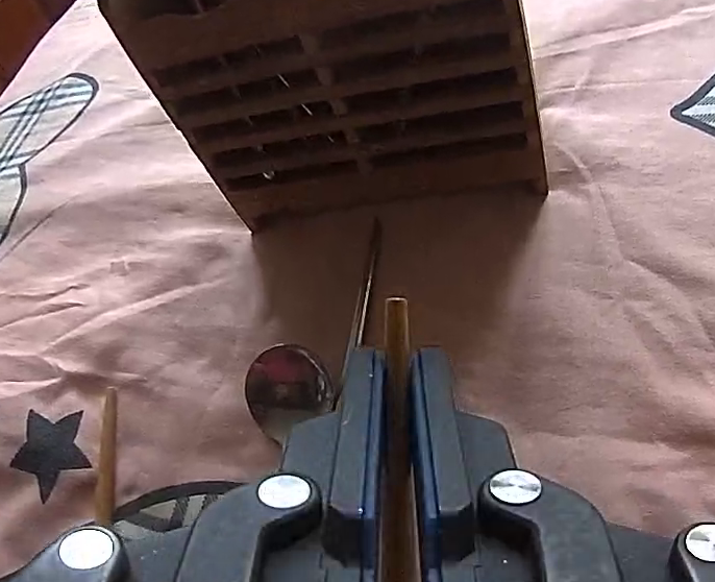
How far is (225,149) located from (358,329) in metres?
0.094

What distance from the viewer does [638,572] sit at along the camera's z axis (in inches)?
2.74

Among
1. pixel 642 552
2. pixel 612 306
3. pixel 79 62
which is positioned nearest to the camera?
pixel 642 552

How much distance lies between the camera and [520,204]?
10.12 inches

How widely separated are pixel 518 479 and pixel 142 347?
227mm

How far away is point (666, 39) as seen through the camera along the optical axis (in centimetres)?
28.6

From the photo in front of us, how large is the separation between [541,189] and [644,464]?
0.409 feet

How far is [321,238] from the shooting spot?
0.920 feet

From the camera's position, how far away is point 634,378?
0.652ft

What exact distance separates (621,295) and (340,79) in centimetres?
12.9

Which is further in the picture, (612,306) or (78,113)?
(78,113)

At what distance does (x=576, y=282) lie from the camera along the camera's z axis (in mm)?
228

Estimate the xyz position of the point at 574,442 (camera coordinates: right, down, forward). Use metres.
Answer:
(0.068, 0.050, 0.194)

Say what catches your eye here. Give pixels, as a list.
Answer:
- single wooden chopstick (396, 348)

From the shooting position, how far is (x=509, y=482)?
0.084 meters

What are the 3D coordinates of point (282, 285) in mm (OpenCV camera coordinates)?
(-32, -2, 273)

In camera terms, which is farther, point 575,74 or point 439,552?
point 575,74

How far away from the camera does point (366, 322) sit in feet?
0.809
